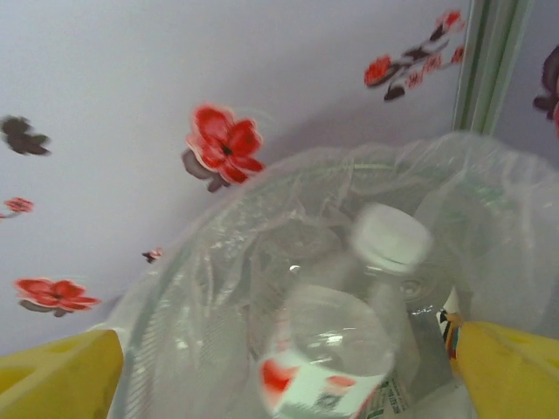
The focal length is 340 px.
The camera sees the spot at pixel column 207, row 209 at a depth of 42.1 cm.
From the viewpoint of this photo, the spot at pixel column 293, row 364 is 16.6 cm away.
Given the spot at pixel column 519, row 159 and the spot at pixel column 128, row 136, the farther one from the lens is the spot at pixel column 128, row 136.
